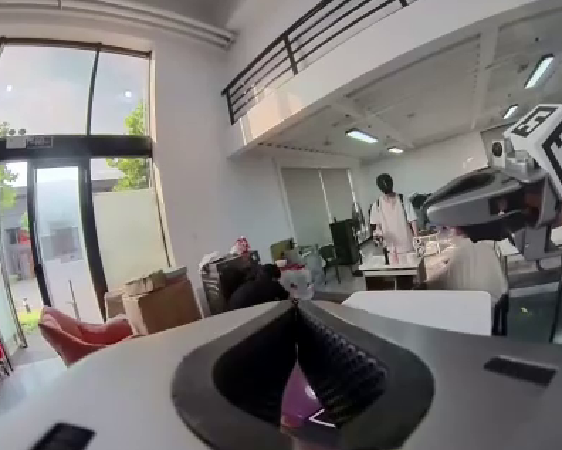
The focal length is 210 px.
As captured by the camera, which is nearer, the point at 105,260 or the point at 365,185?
the point at 105,260

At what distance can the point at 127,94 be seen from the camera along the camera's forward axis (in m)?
2.62

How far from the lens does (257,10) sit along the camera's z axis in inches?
106.90

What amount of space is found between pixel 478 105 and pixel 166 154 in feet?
19.40

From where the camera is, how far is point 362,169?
5.77 meters

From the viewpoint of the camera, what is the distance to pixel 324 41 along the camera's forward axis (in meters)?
2.05

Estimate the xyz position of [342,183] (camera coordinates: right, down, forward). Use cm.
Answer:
(184.4, -121.4, 614.3)

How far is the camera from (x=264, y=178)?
4.10 m

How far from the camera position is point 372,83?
2.27 m

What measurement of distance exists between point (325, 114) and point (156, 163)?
2.63 meters

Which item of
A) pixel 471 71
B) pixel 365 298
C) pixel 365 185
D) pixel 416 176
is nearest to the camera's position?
pixel 365 298

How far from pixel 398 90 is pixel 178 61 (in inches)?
145.86

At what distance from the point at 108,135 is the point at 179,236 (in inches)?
69.78

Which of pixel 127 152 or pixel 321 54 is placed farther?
pixel 127 152

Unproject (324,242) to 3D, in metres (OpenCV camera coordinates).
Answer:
(1.069, 0.436, 5.279)

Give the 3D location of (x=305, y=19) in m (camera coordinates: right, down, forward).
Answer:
(0.297, -2.703, 2.060)

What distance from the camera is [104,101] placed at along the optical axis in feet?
7.82

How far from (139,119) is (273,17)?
272.1 cm

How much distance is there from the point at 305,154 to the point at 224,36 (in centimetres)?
322.6

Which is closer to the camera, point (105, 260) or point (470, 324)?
point (470, 324)

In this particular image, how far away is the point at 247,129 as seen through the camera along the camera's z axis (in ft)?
9.91

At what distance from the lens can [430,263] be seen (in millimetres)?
3491

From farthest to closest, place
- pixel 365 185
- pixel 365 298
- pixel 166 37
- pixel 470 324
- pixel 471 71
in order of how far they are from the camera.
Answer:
pixel 365 185, pixel 166 37, pixel 471 71, pixel 365 298, pixel 470 324
